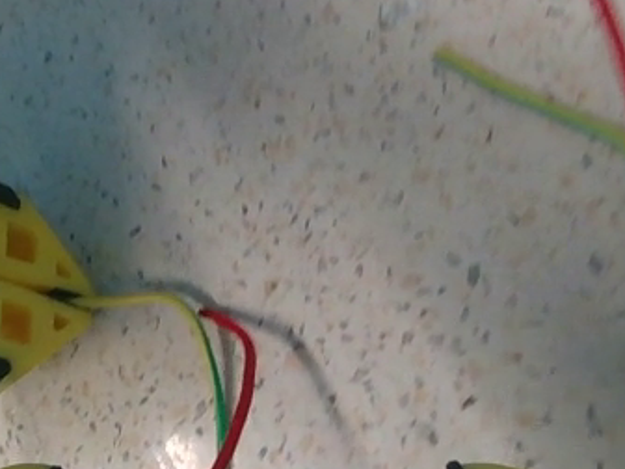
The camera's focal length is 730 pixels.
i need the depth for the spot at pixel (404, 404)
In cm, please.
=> The camera is 17.5 centimetres from the spot at pixel (404, 404).
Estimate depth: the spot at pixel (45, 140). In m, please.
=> It's 0.229 metres away.
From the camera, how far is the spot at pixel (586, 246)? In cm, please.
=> 16.9 centimetres.
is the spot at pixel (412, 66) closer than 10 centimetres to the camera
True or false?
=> false
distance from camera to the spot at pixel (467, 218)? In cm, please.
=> 17.9 centimetres from the camera.
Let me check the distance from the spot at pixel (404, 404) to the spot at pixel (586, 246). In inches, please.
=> Close to 2.2 inches.
